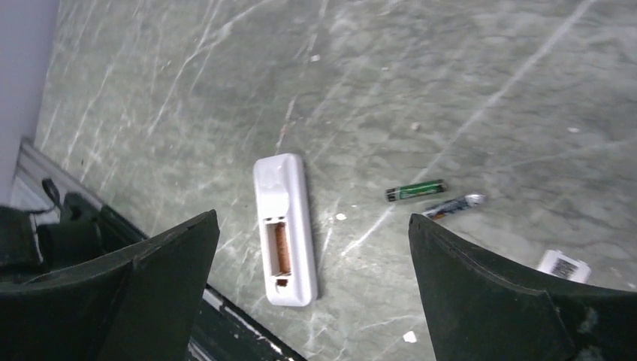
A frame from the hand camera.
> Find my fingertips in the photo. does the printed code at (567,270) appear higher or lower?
lower
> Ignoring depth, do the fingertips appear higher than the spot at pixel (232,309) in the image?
yes
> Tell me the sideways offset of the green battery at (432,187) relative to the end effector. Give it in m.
0.083 m right
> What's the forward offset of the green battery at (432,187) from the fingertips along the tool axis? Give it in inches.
2.5 in
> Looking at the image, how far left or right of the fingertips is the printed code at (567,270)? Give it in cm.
15.6 cm right
